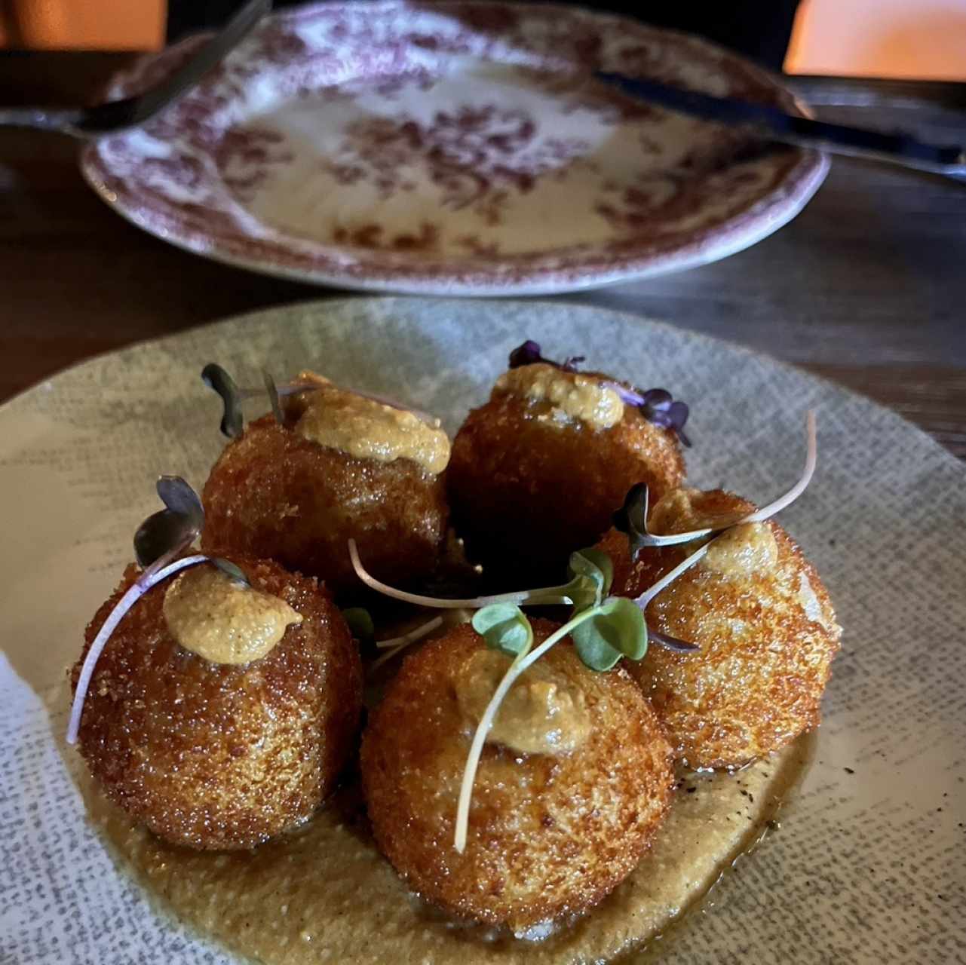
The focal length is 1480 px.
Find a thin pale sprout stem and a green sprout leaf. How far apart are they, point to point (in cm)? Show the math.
Thin pale sprout stem: at (492, 715), depth: about 19.9 cm
Green sprout leaf: at (611, 634), depth: about 21.0 cm
Gap across the image: about 2.0 cm
Depth gap = 21.0 - 19.9 = 1.1 cm
Straight-line distance = sqrt(gap across the image^2 + depth gap^2) = sqrt(2.0^2 + 1.1^2) = 2.3 cm
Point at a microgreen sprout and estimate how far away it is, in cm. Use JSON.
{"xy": [154, 571], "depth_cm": 21.5}
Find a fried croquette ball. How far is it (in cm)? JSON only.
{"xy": [523, 785], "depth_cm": 20.3}
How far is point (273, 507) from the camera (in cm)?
24.2
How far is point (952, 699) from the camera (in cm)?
25.4
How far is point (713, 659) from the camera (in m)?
0.226
